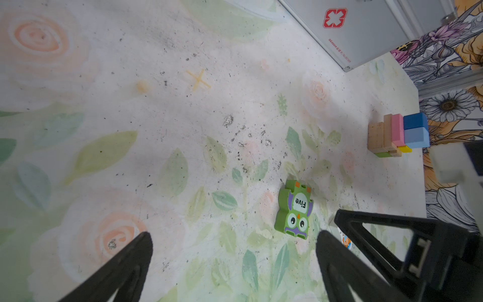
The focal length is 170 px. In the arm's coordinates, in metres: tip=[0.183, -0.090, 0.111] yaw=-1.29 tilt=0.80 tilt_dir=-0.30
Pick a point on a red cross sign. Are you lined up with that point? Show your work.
Red cross sign: at (336, 15)
Spot straight below the gripper: (187, 212)
Offset right in the image: about 0.230 m
Offset up in the image: about 0.294 m
Image right, in the arm's axes = (cos(yaw), sin(yaw)) = (cos(-1.29), sin(-1.29)) = (0.277, -0.961)
Image up, in the arm's axes = (-sin(yaw), cos(yaw)) = (0.961, 0.277)
Move = offset right * image right + offset up * image up = 0.230 * (0.277, -0.961) + 0.294 * (0.961, 0.277) = (0.346, -0.140) m
New position = tip + move = (0.183, -0.090) + (0.346, -0.140) = (0.529, -0.230) m
Distance to move = sqrt(0.346^2 + (-0.140)^2) = 0.373 m
Lined up (within 0.02 m)? 0.373 >= 0.02, so no
